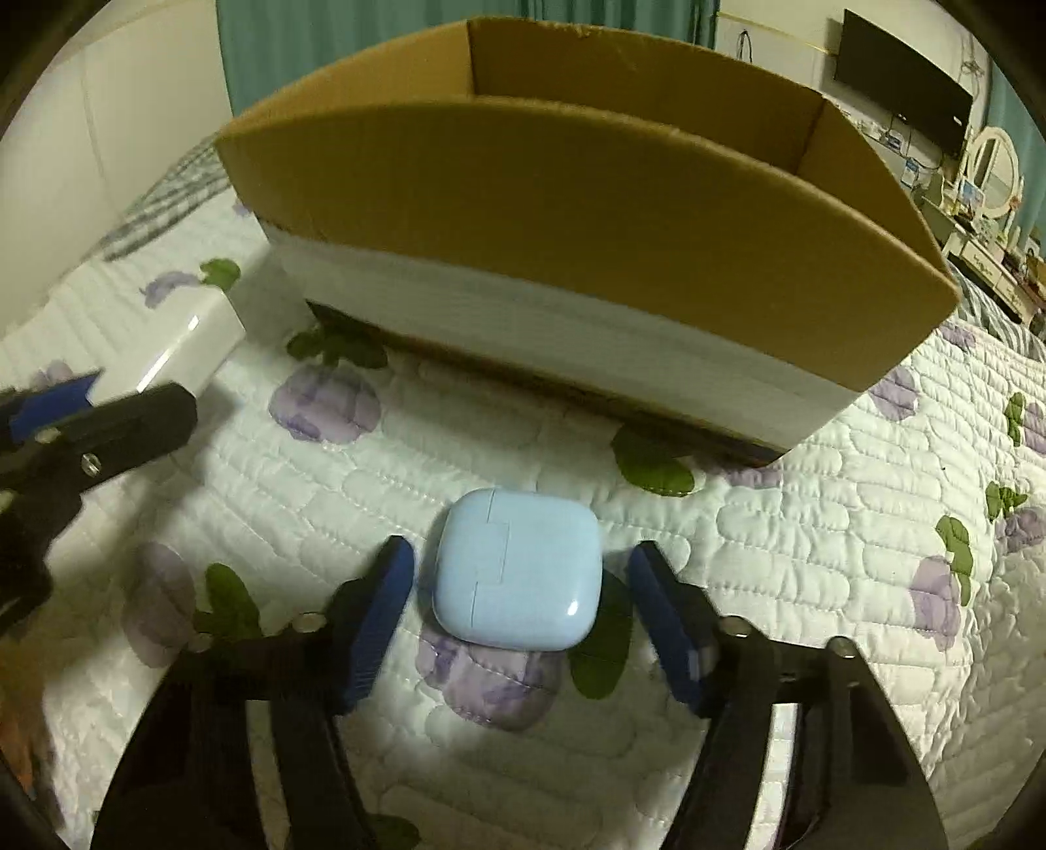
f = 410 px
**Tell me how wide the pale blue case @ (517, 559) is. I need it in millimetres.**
About 47 mm across.

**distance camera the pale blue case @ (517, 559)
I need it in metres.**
Maybe 0.11 m.

